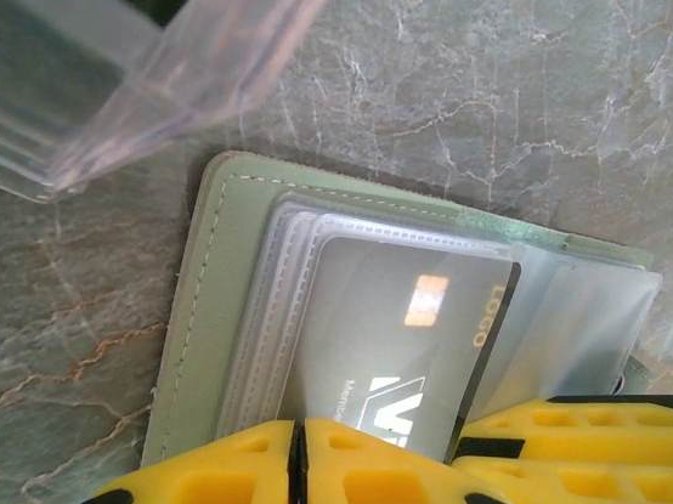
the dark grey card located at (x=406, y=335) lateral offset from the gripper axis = right 23 millimeters
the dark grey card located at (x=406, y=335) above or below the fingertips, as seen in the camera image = above
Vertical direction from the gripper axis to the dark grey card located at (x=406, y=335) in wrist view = up
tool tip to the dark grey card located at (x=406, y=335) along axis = 15 millimeters
